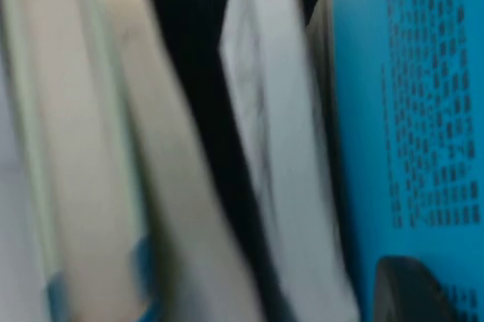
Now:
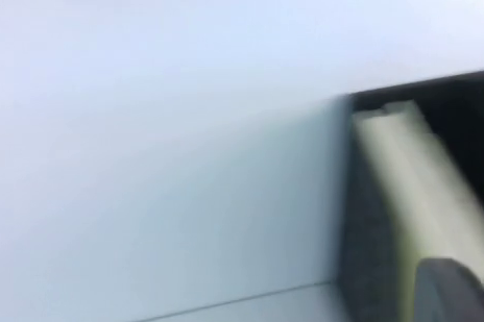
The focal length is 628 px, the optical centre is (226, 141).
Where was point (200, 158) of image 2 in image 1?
out of view
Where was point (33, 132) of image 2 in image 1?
out of view
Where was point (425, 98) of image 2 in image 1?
out of view
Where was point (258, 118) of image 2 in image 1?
out of view
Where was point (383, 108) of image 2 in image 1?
out of view
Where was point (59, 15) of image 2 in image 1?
out of view
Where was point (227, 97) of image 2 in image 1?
out of view
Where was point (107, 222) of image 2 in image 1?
out of view
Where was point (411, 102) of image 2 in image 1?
out of view
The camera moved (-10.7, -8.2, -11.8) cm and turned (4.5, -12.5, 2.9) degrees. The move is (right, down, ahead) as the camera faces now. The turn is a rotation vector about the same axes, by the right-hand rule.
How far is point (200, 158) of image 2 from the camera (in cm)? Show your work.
Match in image 1: out of view, so can't triangulate
Depth by eye: about 42.9 cm
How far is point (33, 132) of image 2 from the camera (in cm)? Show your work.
Match in image 1: out of view, so can't triangulate
Depth by eye: about 37.4 cm
